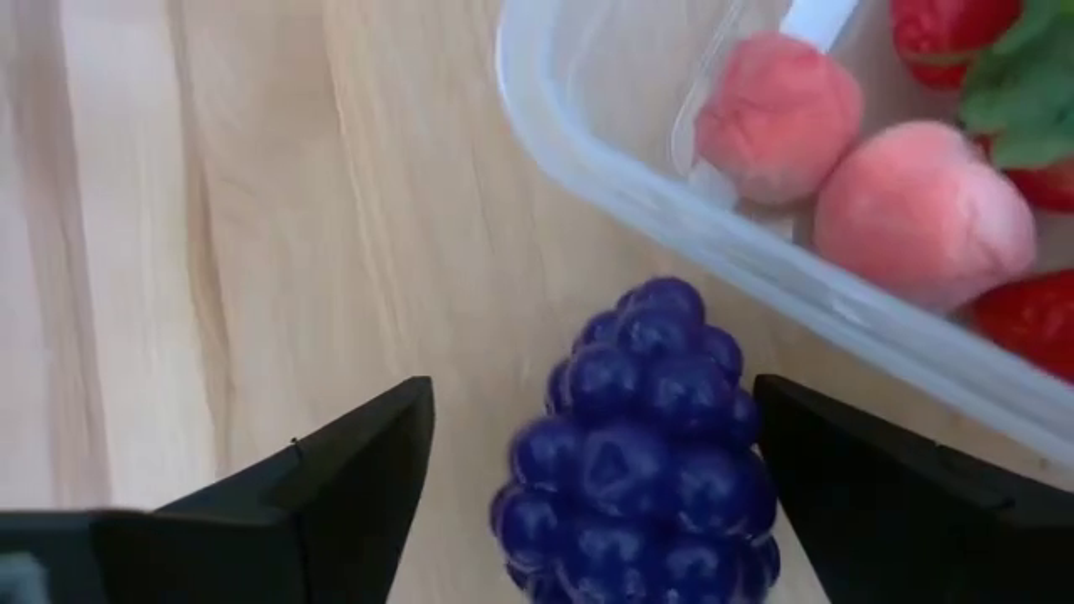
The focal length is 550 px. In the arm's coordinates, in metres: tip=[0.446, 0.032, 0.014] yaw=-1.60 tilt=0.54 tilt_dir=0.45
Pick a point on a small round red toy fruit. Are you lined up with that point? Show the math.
Small round red toy fruit: pixel (945, 27)
Spot straight below the gripper: (591, 396)
Gap right in the image ≈ 0.064 m
Gap up in the image ≈ 0.063 m
Image right, in the arm's axes = (cos(yaw), sin(yaw)) = (cos(-1.60), sin(-1.60)) = (-0.029, -1.000)
Image up, in the arm's axes = (-sin(yaw), cos(yaw)) = (1.000, -0.029)
Move = gap right × image right + gap up × image up = 0.064 × (-0.029, -1.000) + 0.063 × (1.000, -0.029) = (0.061, -0.066) m
Goal = tip + move = (0.446, 0.032) + (0.061, -0.066) = (0.507, -0.034) m
Distance to move = √(0.061² + (-0.066)²) = 0.090 m
Lined up (within 0.02 m)? 0.090 ≥ 0.02, so no
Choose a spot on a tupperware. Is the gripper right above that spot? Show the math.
Tupperware: pixel (609, 64)
Spot straight below the gripper: (591, 396)
Gap right in the image ≈ 0.003 m
Gap up in the image ≈ 0.078 m
Image right, in the arm's axes = (cos(yaw), sin(yaw)) = (cos(-1.60), sin(-1.60)) = (-0.029, -1.000)
Image up, in the arm's axes = (-sin(yaw), cos(yaw)) = (1.000, -0.029)
Move = gap right × image right + gap up × image up = 0.003 × (-0.029, -1.000) + 0.078 × (1.000, -0.029) = (0.078, -0.005) m
Goal = tip + move = (0.446, 0.032) + (0.078, -0.005) = (0.524, 0.027) m
Distance to move = √(0.078² + (-0.005)²) = 0.078 m
Lined up (within 0.02 m)? 0.078 ≥ 0.02, so no
